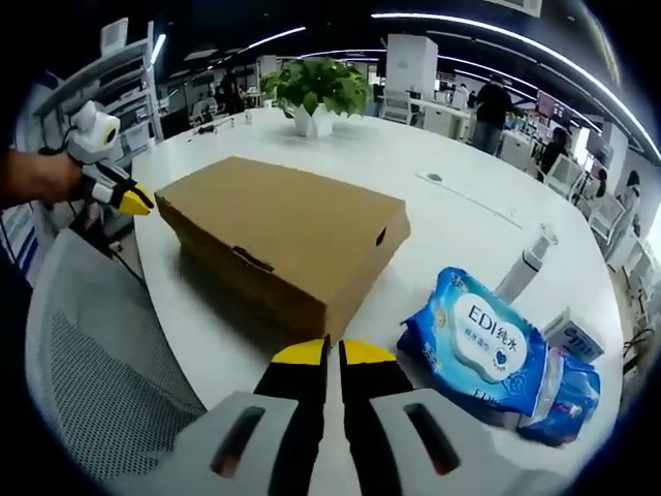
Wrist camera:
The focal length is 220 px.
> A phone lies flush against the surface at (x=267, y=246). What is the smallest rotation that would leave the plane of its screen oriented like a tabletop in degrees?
3°
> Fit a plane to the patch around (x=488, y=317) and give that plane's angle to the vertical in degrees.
86°
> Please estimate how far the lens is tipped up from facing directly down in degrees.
46°
